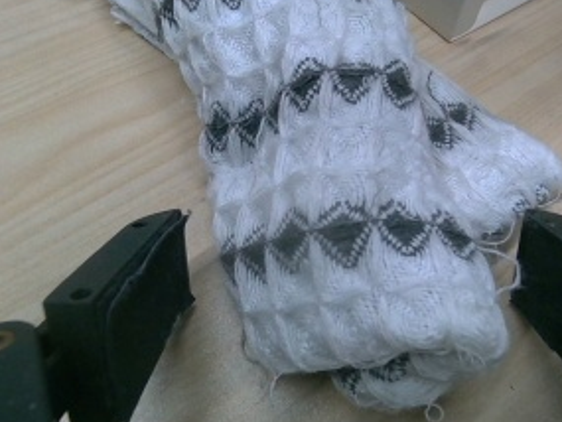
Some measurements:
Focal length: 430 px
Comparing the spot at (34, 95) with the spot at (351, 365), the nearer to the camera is the spot at (351, 365).
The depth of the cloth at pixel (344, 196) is 7.8 centimeters.
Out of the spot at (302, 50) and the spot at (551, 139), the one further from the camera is the spot at (551, 139).
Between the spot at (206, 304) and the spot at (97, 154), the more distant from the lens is the spot at (97, 154).
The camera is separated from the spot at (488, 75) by 13.7 centimeters.
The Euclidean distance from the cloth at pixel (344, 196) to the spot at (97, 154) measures 8.3 centimeters.
